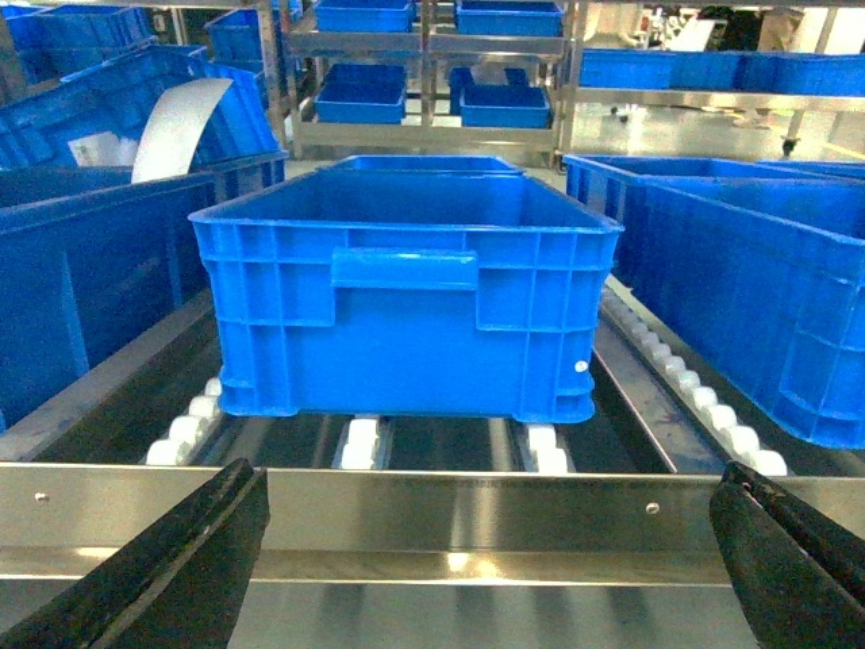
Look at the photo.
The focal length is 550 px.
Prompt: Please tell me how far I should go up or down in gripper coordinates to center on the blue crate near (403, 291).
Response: 10.6 centimeters down

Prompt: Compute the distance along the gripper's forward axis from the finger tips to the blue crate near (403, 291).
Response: 28.9 centimeters

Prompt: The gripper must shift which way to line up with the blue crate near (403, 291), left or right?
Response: left

